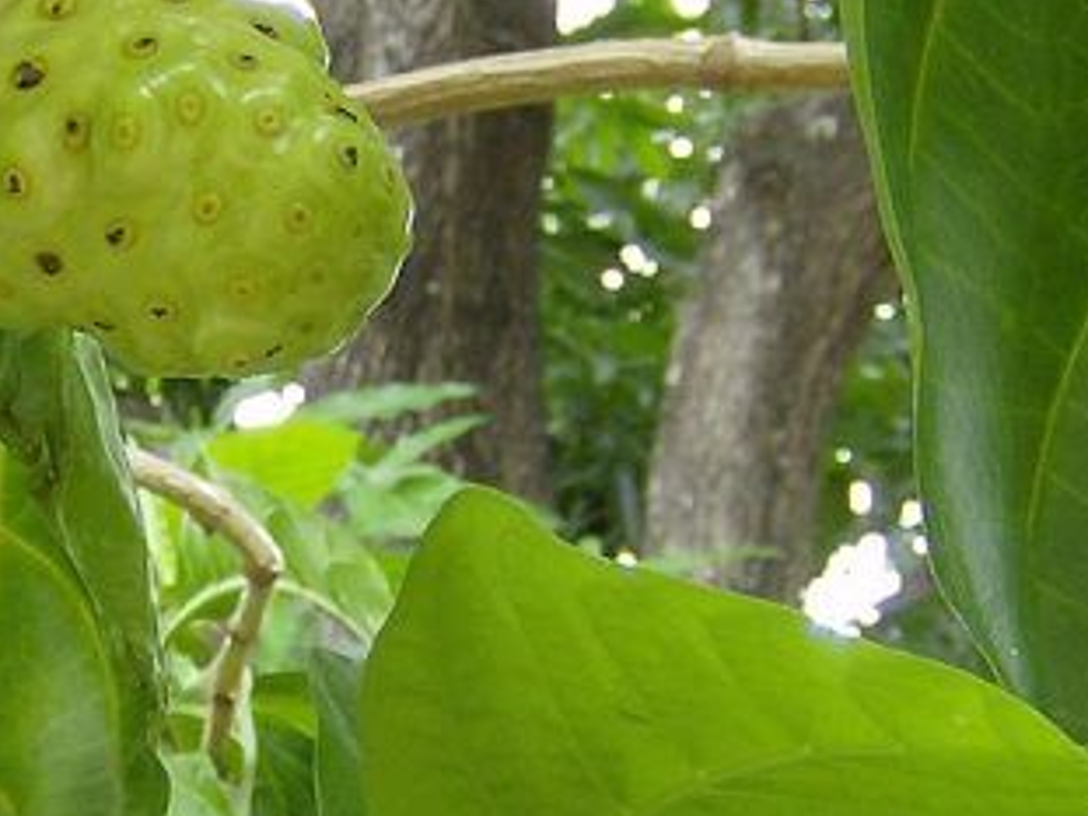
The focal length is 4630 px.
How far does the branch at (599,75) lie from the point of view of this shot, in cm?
87.7 cm
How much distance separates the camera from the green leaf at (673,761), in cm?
65.0 cm
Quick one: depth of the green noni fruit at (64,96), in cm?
63.4 cm
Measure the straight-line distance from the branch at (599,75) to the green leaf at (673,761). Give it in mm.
253 mm
